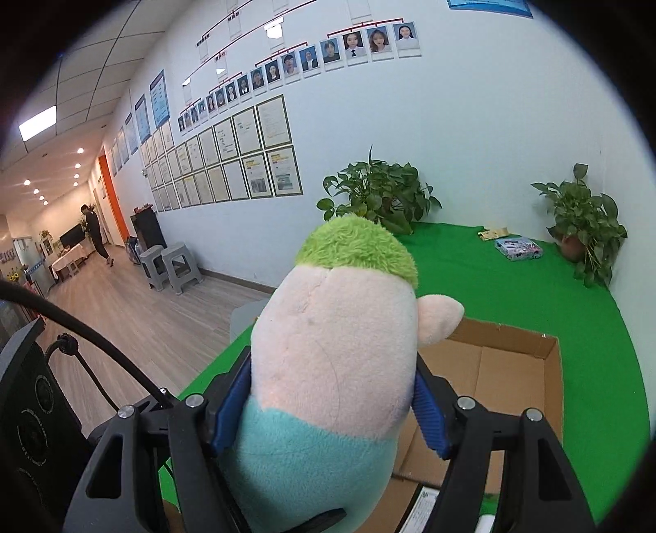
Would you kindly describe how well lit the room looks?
Brightly and evenly lit
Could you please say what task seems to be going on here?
Handling a plush toy with a gripper
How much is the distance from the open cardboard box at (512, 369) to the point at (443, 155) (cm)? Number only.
85.3
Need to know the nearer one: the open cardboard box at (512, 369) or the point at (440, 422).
point at (440, 422)
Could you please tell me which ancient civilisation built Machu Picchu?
The Inca
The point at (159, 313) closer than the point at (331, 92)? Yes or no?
no
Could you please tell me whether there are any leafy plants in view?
Yes, there are.
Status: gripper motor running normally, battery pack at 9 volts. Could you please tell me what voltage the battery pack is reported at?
9 volts
